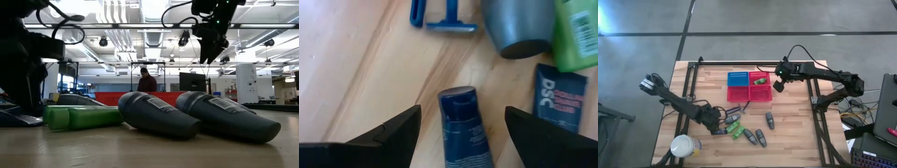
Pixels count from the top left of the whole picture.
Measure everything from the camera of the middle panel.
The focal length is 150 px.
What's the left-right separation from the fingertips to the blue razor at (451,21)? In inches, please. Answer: Left: 0.4 inches
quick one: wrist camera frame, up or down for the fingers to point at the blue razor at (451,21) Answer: Up
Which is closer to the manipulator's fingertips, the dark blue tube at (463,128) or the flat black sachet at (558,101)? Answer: The dark blue tube
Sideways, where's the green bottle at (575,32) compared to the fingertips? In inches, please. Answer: Right: 3.2 inches
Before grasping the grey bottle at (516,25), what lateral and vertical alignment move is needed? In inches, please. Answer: Right: 1.2 inches and up: 2.3 inches
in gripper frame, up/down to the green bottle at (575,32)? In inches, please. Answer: Up: 2.1 inches
